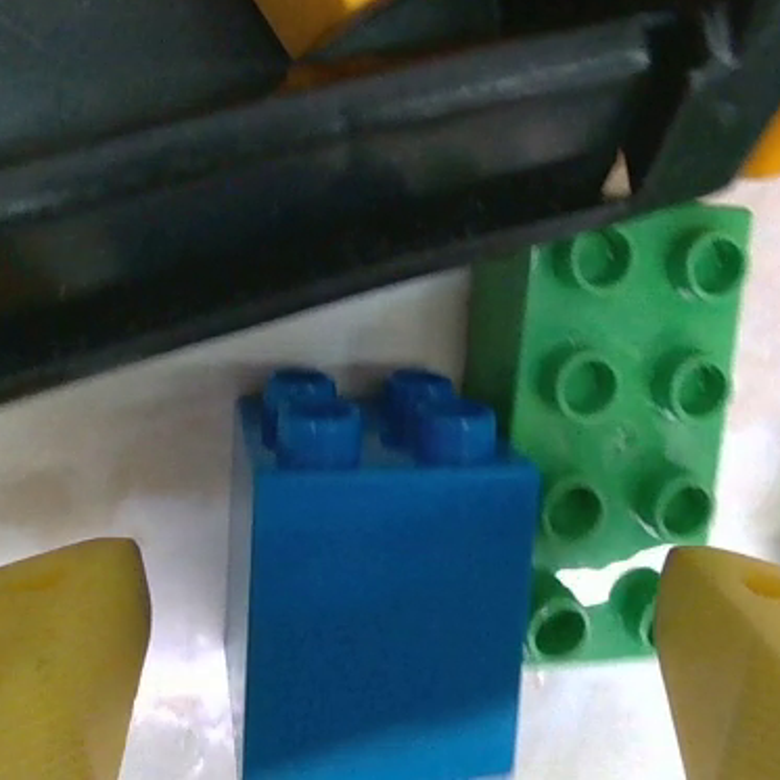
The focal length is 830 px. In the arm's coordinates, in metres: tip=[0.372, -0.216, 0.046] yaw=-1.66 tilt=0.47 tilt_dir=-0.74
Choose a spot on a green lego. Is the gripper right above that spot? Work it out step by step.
Green lego: pixel (603, 331)
Spot straight below the gripper: (403, 585)
Error right in the picture ~ 0.029 m
Error up in the picture ~ 0.028 m
Picture right, in the arm's axes = (cos(yaw), sin(yaw)) = (cos(-1.66), sin(-1.66)) = (-0.089, -0.996)
Picture up, in the arm's axes = (-sin(yaw), cos(yaw)) = (0.996, -0.089)
Move = error right * picture right + error up * picture up = 0.029 * (-0.089, -0.996) + 0.028 * (0.996, -0.089) = (0.025, -0.031) m
Goal = tip + move = (0.372, -0.216) + (0.025, -0.031) = (0.397, -0.247) m
Distance to move = sqrt(0.025**2 + (-0.031)**2) = 0.040 m
Lined up (within 0.02 m)? 0.040 >= 0.02, so no
